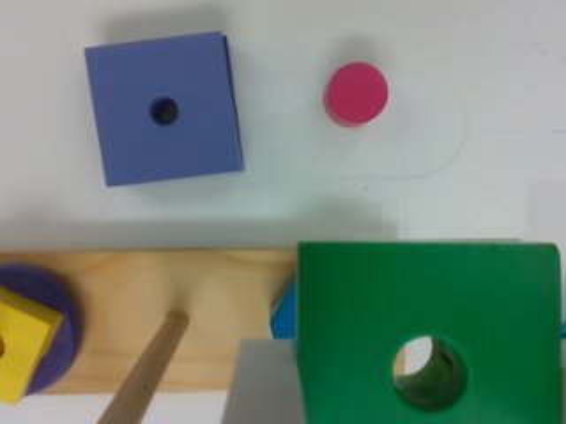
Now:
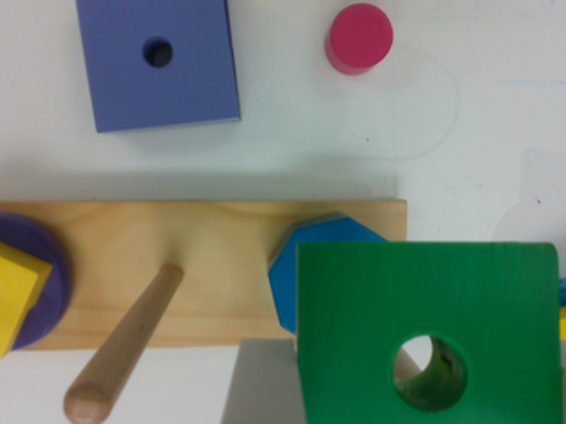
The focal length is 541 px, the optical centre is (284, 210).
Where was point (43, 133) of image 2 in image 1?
[56, 186]
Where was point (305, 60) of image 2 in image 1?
[305, 114]
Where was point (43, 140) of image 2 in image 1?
[56, 192]
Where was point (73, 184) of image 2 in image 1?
[84, 234]
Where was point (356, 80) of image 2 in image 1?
[354, 131]
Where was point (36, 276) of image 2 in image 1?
[47, 326]
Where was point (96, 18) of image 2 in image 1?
[106, 80]
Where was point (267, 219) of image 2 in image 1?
[270, 267]
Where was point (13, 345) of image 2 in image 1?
[26, 390]
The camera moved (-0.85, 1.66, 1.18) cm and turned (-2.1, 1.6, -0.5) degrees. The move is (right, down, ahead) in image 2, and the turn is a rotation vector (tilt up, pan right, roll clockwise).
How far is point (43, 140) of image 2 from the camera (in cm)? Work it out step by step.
Same point in image 1: (56, 192)
Lens distortion: small
Corrected for the turn = (56, 192) rotated by (2.1, -1.6, 0.5) degrees = (38, 170)
Parallax in y = 170 - 140 = 30 px
Pixels from centre = 170 - 210 = -40 px
Depth = (focal length * move down - pixels from centre * move ahead) / parallax = (541 * 1.66 - (-40) * 1.18) / 30 = (898.06 - (-47.2)) / 30 = 945.26 / 30 = 31.5 cm
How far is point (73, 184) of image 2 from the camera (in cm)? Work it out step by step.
Same point in image 1: (84, 234)
Lens distortion: small
Corrected for the turn = (84, 234) rotated by (2.1, -1.6, 0.5) degrees = (67, 212)
Parallax in y = 212 - 184 = 28 px
Pixels from centre = 212 - 210 = 2 px
Depth = (focal length * move down - pixels from centre * move ahead) / parallax = (541 * 1.66 - 2 * 1.18) / 28 = (898.06 - 2.36) / 28 = 895.7 / 28 = 32.0 cm
